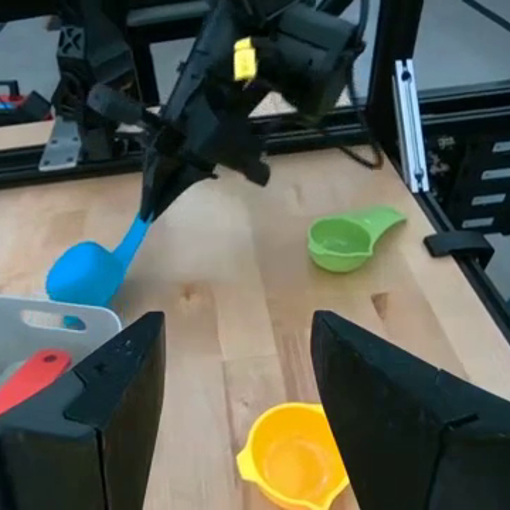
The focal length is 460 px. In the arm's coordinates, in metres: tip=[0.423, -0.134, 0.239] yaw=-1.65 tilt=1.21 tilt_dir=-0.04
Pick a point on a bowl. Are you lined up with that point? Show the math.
Bowl: pixel (81, 269)
Going straight down, the gripper lands: below the picture
Gap right in the picture ≈ -0.124 m
Gap up in the picture ≈ 0.223 m
Picture right, in the arm's axes = (cos(yaw), sin(yaw)) = (cos(-1.65), sin(-1.65)) = (-0.079, -0.997)
Picture up, in the arm's axes = (-sin(yaw), cos(yaw)) = (0.997, -0.079)
Move = gap right × picture right + gap up × picture up = -0.124 × (-0.079, -0.997) + 0.223 × (0.997, -0.079) = (0.232, 0.106) m
New position = tip + move = (0.423, -0.134) + (0.232, 0.106) = (0.655, -0.028) m
Distance to move = √(0.232² + 0.106²) = 0.255 m
Lined up (within 0.02 m)? 0.255 ≥ 0.02, so no
